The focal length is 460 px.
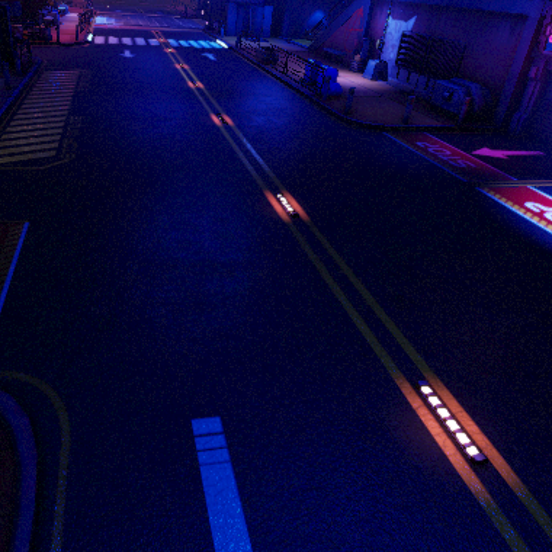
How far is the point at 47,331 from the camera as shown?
6615 millimetres

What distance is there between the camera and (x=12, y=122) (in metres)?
14.1

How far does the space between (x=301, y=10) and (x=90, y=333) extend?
4195 centimetres

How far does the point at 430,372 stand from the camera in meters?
7.27

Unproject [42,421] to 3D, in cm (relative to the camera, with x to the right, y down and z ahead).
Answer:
(-278, 172, 544)

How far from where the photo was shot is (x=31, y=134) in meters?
13.4

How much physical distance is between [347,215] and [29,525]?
883 cm

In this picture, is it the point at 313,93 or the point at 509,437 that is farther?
the point at 313,93

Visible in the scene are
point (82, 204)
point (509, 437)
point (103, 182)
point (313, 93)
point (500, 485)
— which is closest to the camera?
point (500, 485)

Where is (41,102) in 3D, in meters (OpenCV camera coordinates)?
(-9.19, -6.79, 16.43)

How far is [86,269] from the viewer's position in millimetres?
8007

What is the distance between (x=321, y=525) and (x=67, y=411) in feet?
10.2

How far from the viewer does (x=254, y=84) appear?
23.1 metres

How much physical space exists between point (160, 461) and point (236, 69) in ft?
84.5

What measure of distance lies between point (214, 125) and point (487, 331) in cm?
1164

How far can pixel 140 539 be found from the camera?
15.3 feet

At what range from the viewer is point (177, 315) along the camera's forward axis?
738 centimetres

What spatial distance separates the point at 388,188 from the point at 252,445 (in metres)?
9.21

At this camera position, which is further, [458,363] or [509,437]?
[458,363]

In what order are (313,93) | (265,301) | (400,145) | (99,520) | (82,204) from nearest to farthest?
(99,520) → (265,301) → (82,204) → (400,145) → (313,93)

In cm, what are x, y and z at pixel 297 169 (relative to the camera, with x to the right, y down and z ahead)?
(57, -317, 1351)

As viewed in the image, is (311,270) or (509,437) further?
(311,270)

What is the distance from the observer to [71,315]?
698 centimetres
